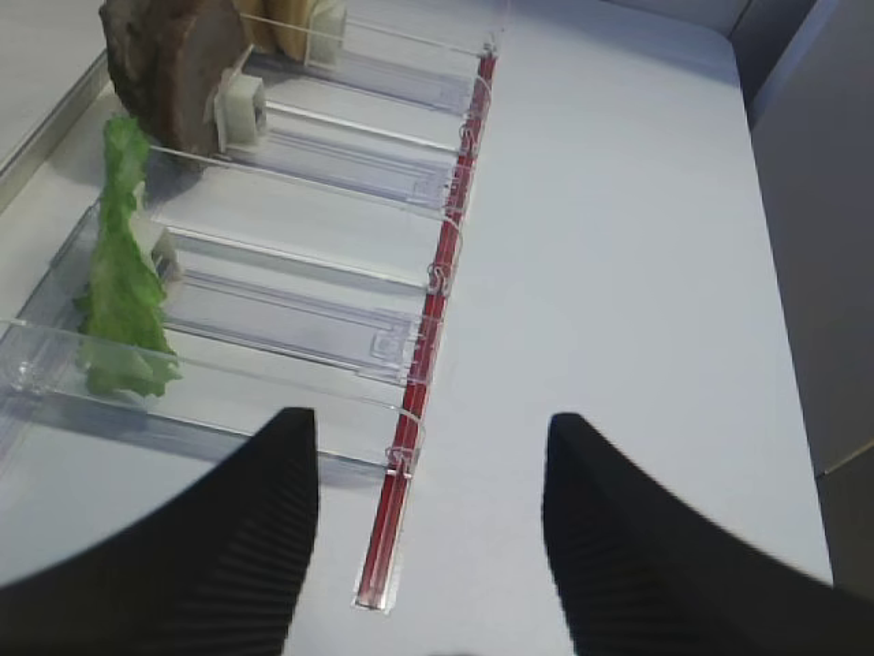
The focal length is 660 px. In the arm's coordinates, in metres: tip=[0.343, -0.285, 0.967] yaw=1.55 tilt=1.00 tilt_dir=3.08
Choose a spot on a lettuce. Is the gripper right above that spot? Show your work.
Lettuce: at (124, 293)
Going straight down, the gripper lands at: (401, 627)
Error right in the image ≈ -0.112 m
Error up in the image ≈ 0.102 m
Image right, in the arm's axes = (cos(yaw), sin(yaw)) = (cos(1.55), sin(1.55)) = (0.021, 1.000)
Image up, in the arm's axes = (-sin(yaw), cos(yaw)) = (-1.000, 0.021)
Move = error right × image right + error up × image up = -0.112 × (0.021, 1.000) + 0.102 × (-1.000, 0.021) = (-0.104, -0.110) m
Target = tip + move = (0.343, -0.285) + (-0.104, -0.110) = (0.239, -0.395) m
Length of the move = √((-0.104)² + (-0.110)²) = 0.151 m
Lined up (within 0.02 m)? 0.151 ≥ 0.02, so no
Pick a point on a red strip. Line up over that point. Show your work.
Red strip: at (437, 274)
Going straight down, the gripper lands at: (401, 627)
Error right in the image ≈ 0.013 m
Error up in the image ≈ 0.180 m
Image right, in the arm's axes = (cos(yaw), sin(yaw)) = (cos(1.55), sin(1.55)) = (0.021, 1.000)
Image up, in the arm's axes = (-sin(yaw), cos(yaw)) = (-1.000, 0.021)
Move = error right × image right + error up × image up = 0.013 × (0.021, 1.000) + 0.180 × (-1.000, 0.021) = (-0.180, 0.017) m
Target = tip + move = (0.343, -0.285) + (-0.180, 0.017) = (0.163, -0.268) m
Length of the move = √((-0.180)² + 0.017²) = 0.181 m
Lined up before moving (within 0.02 m)? 0.181 ≥ 0.02, so no
